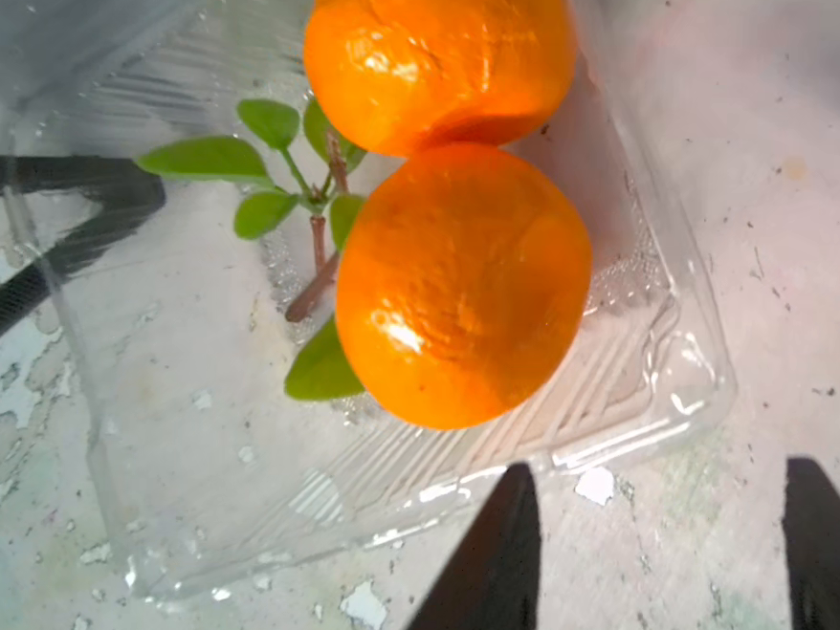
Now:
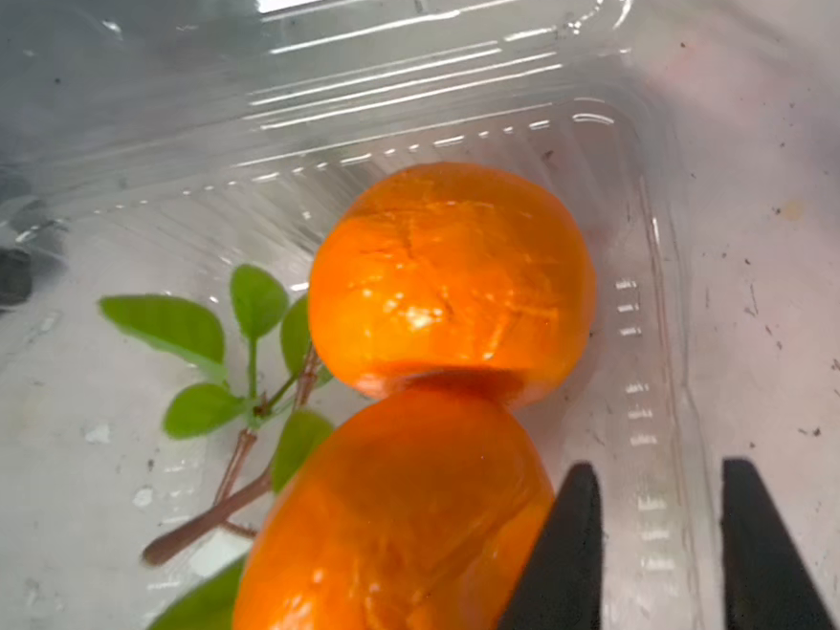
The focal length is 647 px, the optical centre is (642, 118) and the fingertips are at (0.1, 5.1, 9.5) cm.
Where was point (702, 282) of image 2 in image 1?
[705, 248]
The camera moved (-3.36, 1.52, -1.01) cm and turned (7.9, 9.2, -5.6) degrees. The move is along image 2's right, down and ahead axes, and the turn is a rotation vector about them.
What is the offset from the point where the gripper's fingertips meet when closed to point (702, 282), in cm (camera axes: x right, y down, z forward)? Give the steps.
Same point in image 1: (705, 248)
Lens distortion: small
With the camera's turn undone = (705, 248) rotated by (-7.9, -9.2, 5.6) degrees = (583, 345)
Parallax in x = 583 − 702 = -119 px
Pixels from centre = 583 − 642 = -59 px
Depth = (focal length × move right − pixels from centre × move ahead) ÷ parallax = (647 × (-3.36) − (-59) × (-1.01)) ÷ (-119) = (-2173.92 − 59.59) ÷ (-119) = -2233.51 ÷ (-119) = 18.8 cm
Right of the camera ≈ 1.7 cm
Down from the camera ≈ 4.4 cm
From the fingertips = (right, down, depth) − fingertips = (1.7, 4.4, 18.8) − (0.1, 5.1, 9.5) = (1.6, -0.7, 9.3) cm
Between the fingers? no
